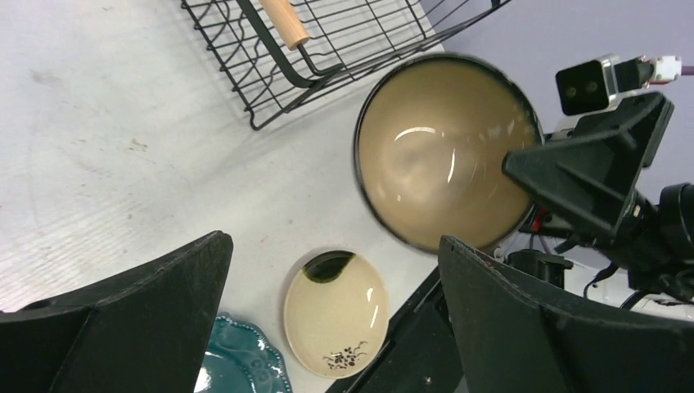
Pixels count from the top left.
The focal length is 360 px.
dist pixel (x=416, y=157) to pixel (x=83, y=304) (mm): 206
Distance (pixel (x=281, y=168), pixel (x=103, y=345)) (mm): 384
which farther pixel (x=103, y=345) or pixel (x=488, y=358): pixel (x=488, y=358)
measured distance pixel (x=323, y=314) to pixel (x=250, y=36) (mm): 364
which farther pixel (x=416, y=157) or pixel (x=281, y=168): pixel (x=281, y=168)
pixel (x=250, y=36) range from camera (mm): 452
